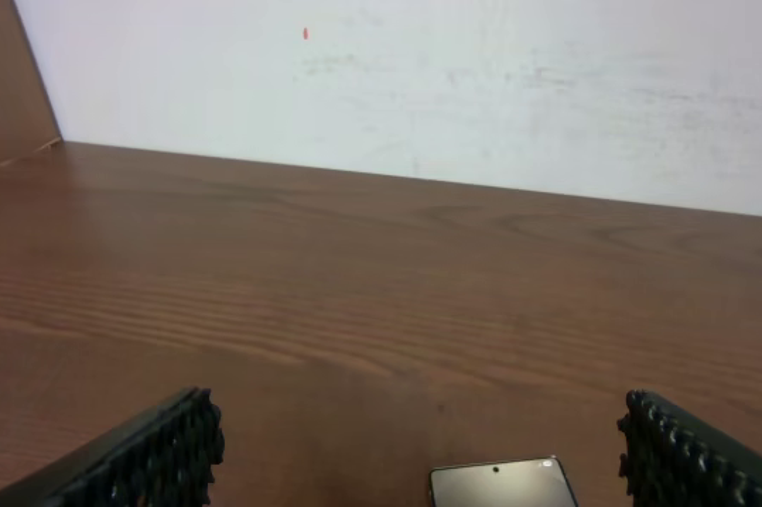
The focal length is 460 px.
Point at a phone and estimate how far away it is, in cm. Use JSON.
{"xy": [528, 483], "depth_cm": 24.8}
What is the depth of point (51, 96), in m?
0.610
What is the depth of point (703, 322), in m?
0.400
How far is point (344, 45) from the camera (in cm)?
54.4
